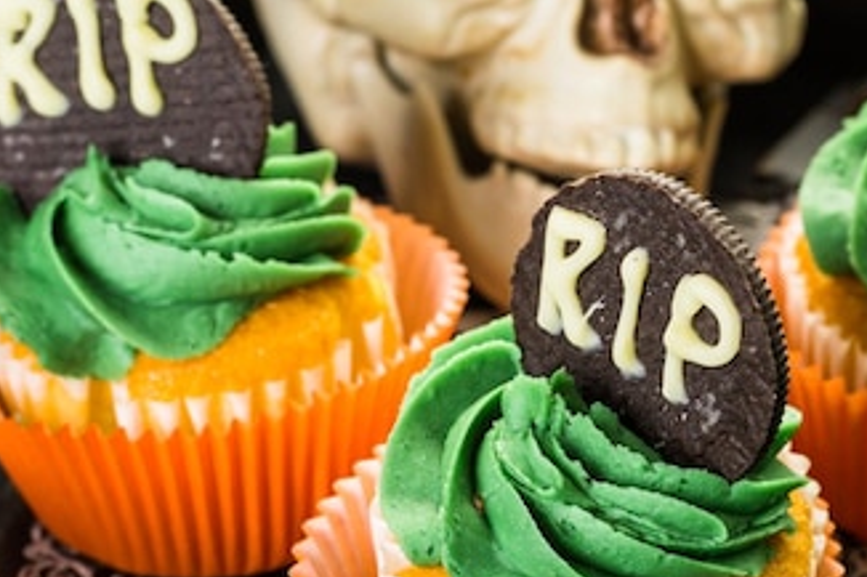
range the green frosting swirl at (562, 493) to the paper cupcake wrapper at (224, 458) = 7 cm.
